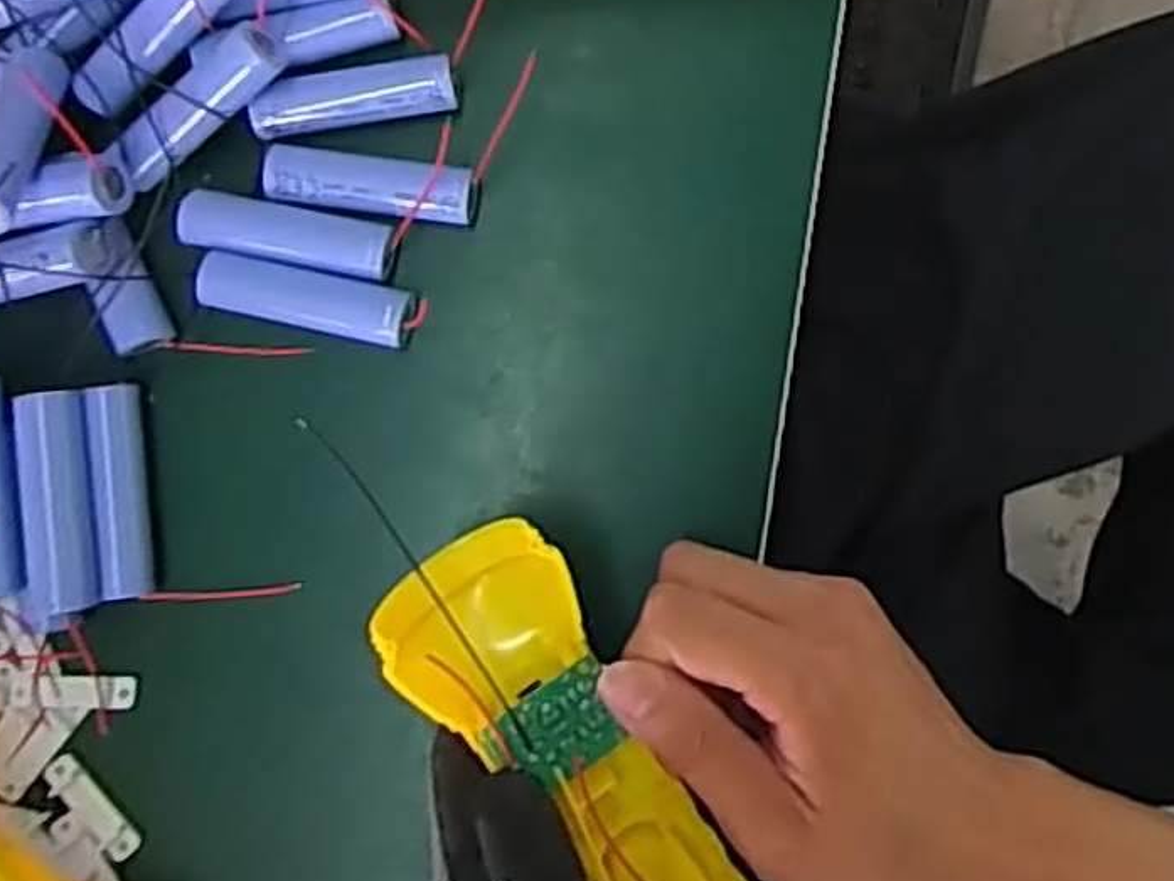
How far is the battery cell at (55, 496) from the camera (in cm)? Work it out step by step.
Endpoints: (48, 392), (61, 630)
Real size ≈ 7.0 cm
Size in pixels = √((61 − 48)² + (630 − 392)²) = 238 px
Focal length ≈ 1160 px
Depth = focal length × real size / size in pixels = 1160 × 7.0 / 238 = 34.1 cm
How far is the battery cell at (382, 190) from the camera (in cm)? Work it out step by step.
Endpoints: (260, 170), (475, 199)
Real size ≈ 7.0 cm
Size in pixels = √((475 − 260)² + (199 − 170)²) = 217 px
Depth = focal length × real size / size in pixels = 1160 × 7.0 / 217 = 37.4 cm
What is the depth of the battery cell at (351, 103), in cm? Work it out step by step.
Endpoints: (246, 113), (454, 82)
Real size ≈ 6.8 cm
Size in pixels = √((454 − 246)² + (113 − 82)²) = 210 px
Depth = focal length × real size / size in pixels = 1160 × 6.8 / 210 = 37.6 cm
